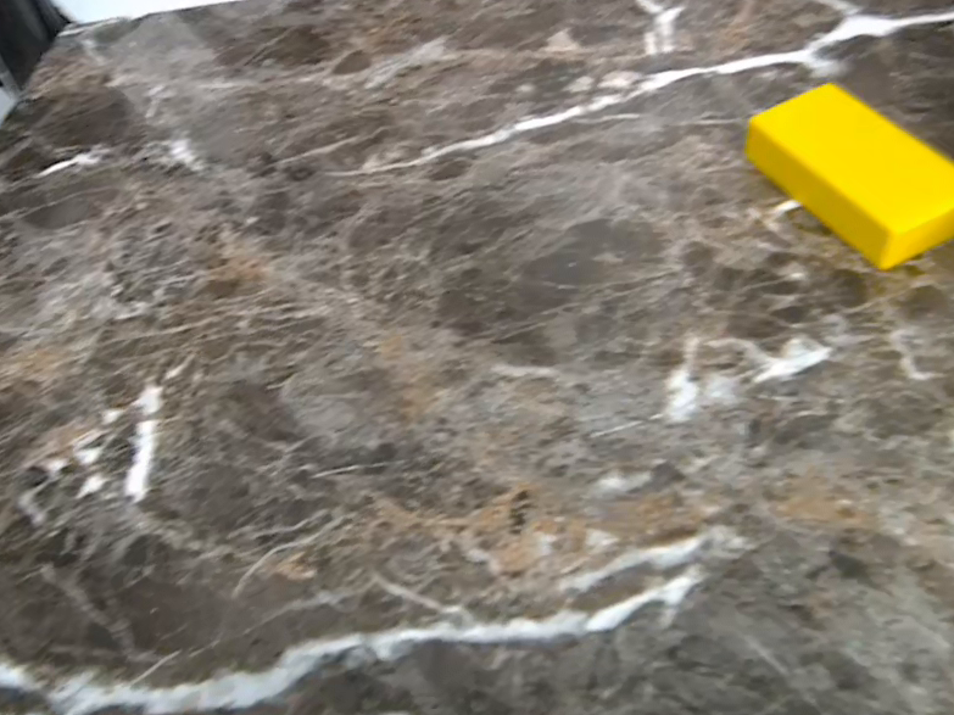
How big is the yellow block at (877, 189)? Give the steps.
True size ≈ 6.2 cm
Endpoints: (763, 112), (950, 238)
Size in pixels = √((950 − 763)² + (238 − 112)²) = 225 px
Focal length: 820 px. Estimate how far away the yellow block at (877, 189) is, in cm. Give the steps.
Distance = focal length × true size ÷ size in pixels = 820 × 6.2 ÷ 225 = 22.6 cm
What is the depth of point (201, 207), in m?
0.303
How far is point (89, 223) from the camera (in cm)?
31.0
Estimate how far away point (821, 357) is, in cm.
20.7
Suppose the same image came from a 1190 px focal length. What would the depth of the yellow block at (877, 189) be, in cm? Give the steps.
Distance = focal length × true size ÷ size in pixels = 1190 × 6.2 ÷ 225 = 32.8 cm
